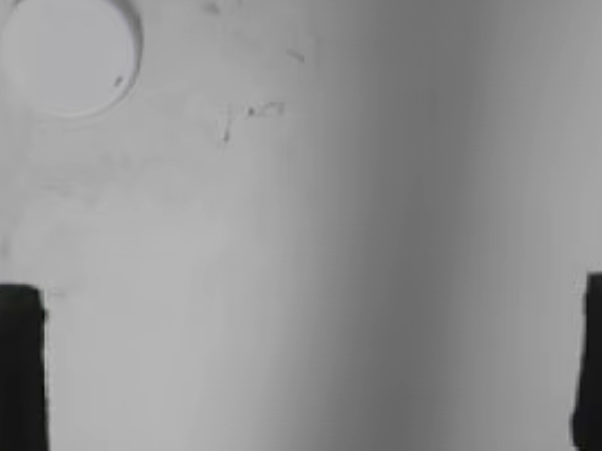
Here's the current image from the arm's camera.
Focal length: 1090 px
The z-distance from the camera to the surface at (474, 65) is 31.8 cm.
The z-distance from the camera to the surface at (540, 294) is 33.7 cm.
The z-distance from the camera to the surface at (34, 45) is 31.1 cm.
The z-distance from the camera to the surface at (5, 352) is 10.6 cm.
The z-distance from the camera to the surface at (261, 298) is 33.5 cm.
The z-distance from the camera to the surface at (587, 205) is 33.0 cm.
